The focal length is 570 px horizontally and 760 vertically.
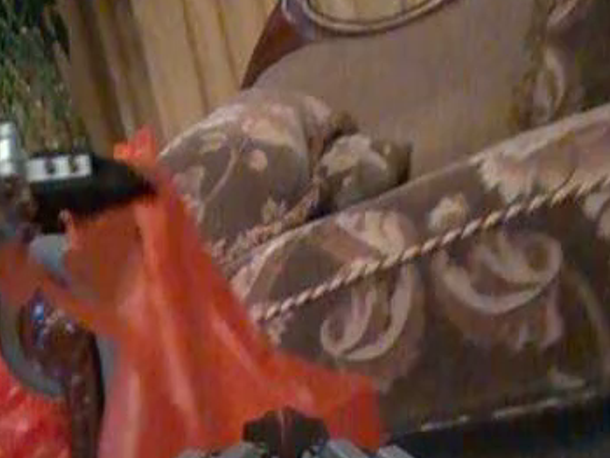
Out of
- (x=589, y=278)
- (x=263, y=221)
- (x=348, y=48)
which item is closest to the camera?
(x=589, y=278)

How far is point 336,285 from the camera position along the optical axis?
734 millimetres

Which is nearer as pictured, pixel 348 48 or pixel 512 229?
pixel 512 229

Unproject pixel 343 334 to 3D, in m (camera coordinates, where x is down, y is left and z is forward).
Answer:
(0.101, -0.046, 0.728)

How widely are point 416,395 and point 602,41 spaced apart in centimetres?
74.7

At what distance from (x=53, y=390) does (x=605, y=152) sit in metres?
0.889

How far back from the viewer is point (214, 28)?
236.2 cm

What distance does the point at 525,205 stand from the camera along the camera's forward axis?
25.99 inches

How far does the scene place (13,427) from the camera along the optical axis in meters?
1.117

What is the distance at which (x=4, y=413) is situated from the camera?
1.178 metres

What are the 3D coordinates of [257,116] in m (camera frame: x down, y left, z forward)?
(-0.165, 0.096, 1.116)

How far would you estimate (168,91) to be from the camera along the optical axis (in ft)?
8.130

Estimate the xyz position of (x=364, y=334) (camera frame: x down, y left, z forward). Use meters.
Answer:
(0.100, -0.071, 0.719)

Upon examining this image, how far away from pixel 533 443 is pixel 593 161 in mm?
283

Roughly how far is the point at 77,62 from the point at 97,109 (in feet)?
0.603

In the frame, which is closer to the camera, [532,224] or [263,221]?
[532,224]

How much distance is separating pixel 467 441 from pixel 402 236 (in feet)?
0.784

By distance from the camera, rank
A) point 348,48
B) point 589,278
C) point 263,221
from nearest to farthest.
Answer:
point 589,278, point 263,221, point 348,48

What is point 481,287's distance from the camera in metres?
0.670

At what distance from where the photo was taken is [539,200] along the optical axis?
2.149 ft

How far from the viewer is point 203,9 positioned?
7.734 feet

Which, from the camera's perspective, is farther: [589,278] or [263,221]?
[263,221]

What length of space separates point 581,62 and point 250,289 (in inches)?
30.45
